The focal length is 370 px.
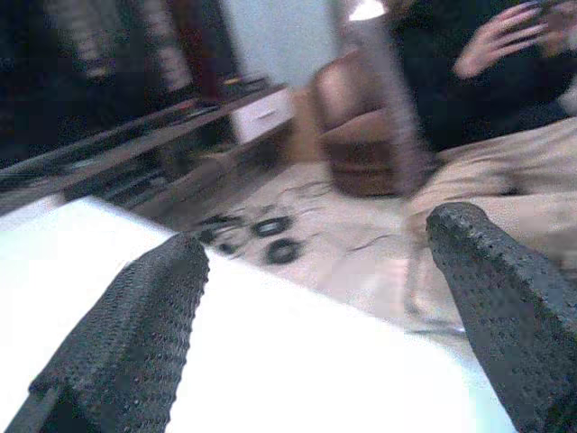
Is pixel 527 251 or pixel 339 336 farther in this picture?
pixel 339 336

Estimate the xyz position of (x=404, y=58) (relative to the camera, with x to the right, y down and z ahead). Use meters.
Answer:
(0.271, -0.380, 0.882)

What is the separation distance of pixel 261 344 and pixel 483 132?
845 millimetres

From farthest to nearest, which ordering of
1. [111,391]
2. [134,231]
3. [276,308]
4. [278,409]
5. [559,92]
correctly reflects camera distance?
1. [559,92]
2. [134,231]
3. [276,308]
4. [278,409]
5. [111,391]

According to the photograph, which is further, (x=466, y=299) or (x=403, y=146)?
(x=403, y=146)

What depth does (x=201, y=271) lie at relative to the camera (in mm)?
95

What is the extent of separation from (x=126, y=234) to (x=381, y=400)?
0.362 meters

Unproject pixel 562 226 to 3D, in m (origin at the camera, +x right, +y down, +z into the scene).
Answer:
(0.503, 0.021, 0.680)

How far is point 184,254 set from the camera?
84 millimetres

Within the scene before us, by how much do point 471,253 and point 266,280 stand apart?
220 millimetres

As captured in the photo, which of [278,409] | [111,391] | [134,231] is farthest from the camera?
[134,231]

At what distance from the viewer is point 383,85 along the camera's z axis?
2.872ft

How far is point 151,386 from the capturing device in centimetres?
6.5

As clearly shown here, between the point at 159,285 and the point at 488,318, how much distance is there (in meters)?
0.064

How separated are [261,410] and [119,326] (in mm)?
150

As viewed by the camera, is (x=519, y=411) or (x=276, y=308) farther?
(x=276, y=308)

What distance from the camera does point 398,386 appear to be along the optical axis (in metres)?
0.179

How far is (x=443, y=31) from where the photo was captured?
2.741 feet

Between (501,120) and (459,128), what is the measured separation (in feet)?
0.303

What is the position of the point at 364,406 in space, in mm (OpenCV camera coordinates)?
(35, 91, 174)

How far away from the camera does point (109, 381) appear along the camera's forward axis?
5.5 centimetres

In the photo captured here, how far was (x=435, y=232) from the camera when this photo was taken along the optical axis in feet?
0.306

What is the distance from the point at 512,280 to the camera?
63 millimetres
